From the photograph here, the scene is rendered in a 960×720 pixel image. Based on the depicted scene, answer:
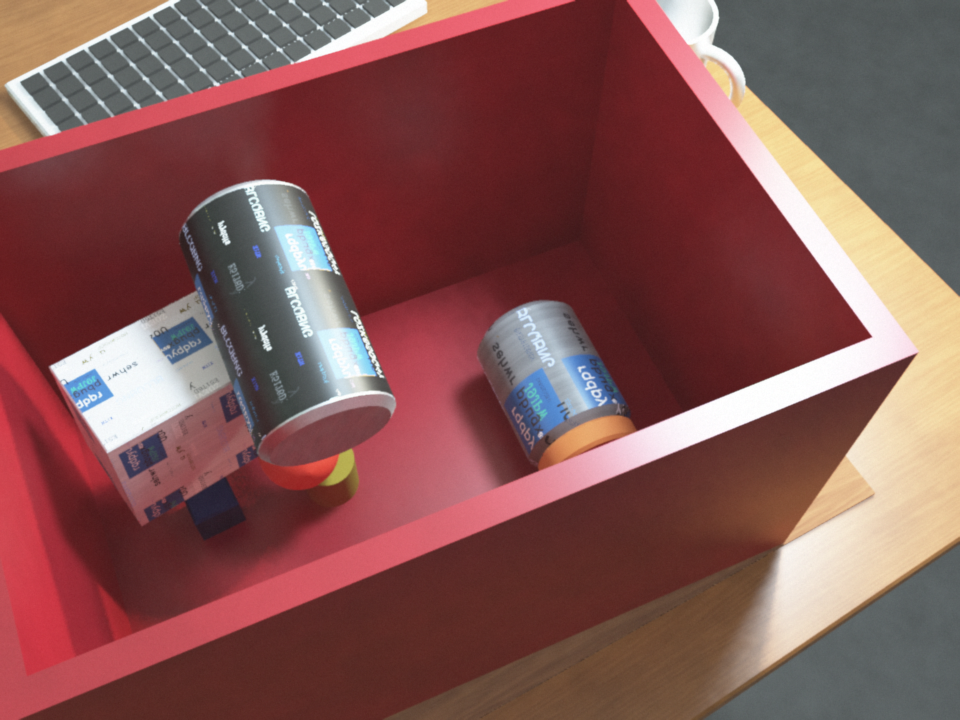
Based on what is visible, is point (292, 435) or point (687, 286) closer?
point (292, 435)

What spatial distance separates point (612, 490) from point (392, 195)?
0.26 metres

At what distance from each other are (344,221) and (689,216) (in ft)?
0.65

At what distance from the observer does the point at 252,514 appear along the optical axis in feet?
2.09

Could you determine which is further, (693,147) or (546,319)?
(546,319)

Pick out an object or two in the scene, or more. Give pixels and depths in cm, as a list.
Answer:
- keyboard (195,53): 81.6 cm
- jar (552,383): 61.1 cm

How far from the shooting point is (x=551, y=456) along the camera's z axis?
1.982ft

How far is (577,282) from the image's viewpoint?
72.6 cm

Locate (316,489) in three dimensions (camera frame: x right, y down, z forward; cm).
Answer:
(-9.5, 7.5, 62.1)

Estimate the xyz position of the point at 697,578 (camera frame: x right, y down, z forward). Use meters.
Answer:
(0.125, 0.126, 0.618)

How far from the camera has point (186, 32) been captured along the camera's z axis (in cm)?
82.7

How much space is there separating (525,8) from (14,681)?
0.39 m

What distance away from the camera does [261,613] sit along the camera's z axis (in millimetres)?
387

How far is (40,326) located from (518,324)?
0.876ft

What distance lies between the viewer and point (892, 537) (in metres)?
0.64

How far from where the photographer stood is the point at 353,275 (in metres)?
0.67

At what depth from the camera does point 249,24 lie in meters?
0.83

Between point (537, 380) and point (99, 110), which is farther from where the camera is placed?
point (99, 110)
